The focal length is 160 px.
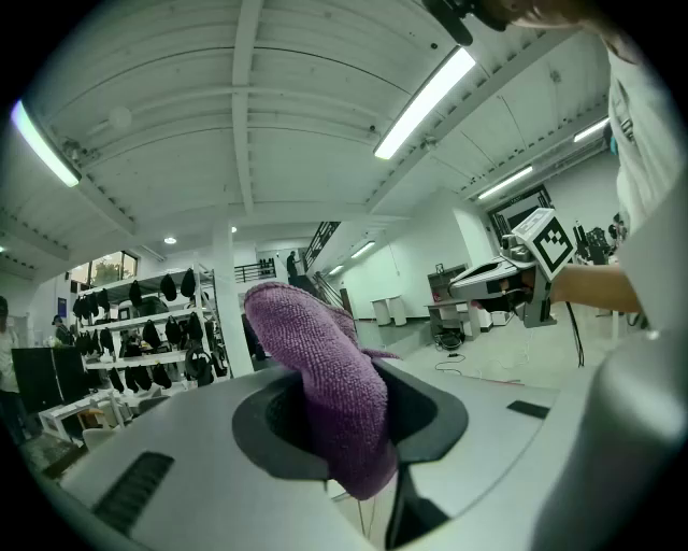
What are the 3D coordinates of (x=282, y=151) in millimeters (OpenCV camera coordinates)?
(-714, -1392, 1454)

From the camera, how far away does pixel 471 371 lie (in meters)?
1.522

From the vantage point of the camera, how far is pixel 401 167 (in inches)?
80.89

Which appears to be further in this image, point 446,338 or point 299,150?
point 446,338

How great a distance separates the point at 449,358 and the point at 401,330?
143.4cm

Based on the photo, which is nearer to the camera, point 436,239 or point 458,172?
point 458,172

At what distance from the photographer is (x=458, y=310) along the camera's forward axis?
2.519 meters

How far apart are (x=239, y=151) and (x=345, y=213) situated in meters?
1.927

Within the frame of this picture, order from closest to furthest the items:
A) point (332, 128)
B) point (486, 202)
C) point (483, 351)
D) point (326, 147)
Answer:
point (332, 128)
point (326, 147)
point (483, 351)
point (486, 202)

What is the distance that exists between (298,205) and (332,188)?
1.999ft

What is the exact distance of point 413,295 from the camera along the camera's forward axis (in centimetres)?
382.3

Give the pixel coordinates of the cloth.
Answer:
(324, 378)

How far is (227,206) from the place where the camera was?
77.17 inches

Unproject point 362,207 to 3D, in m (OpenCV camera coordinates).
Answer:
(0.299, -1.356, 2.970)

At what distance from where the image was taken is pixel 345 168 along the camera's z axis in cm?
196.6

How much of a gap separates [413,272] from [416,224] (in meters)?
1.138

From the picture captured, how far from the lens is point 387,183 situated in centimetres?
237.7

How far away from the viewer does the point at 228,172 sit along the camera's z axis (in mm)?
1462
